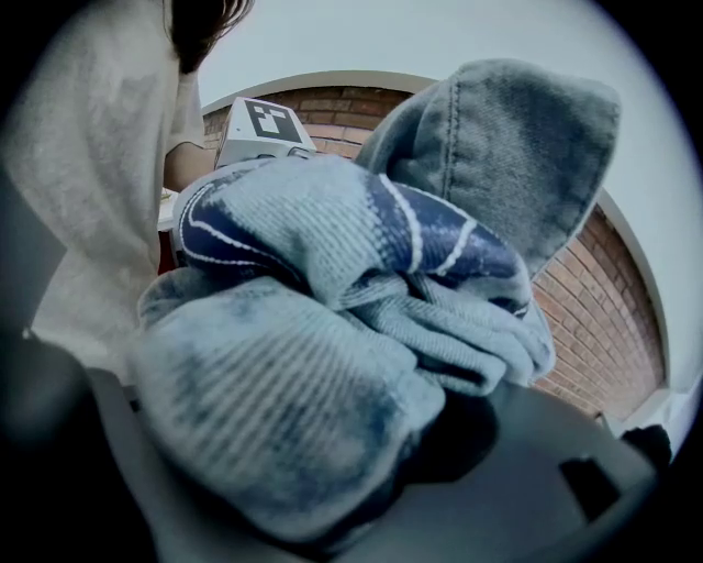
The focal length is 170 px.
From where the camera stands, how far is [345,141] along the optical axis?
49.6cm
